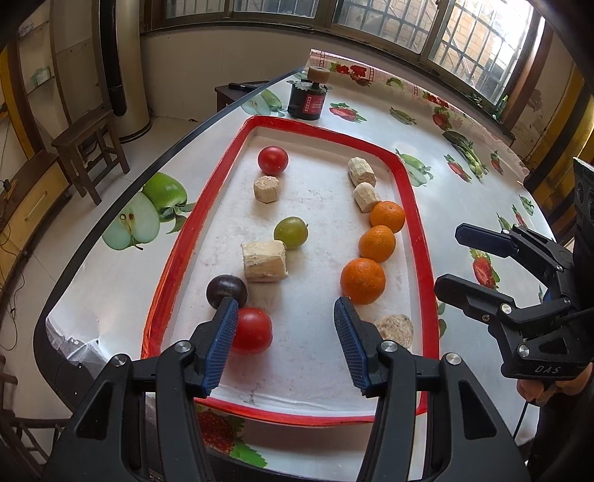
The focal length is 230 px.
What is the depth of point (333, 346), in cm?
15.6
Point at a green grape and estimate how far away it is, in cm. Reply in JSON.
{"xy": [291, 232], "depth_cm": 18.2}
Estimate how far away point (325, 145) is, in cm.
27.6
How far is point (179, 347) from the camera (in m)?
0.073
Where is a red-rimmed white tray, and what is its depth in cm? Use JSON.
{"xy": [421, 238], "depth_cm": 19.8}
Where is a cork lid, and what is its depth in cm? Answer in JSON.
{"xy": [319, 75], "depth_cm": 27.5}
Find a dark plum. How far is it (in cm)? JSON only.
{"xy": [226, 290], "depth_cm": 14.3}
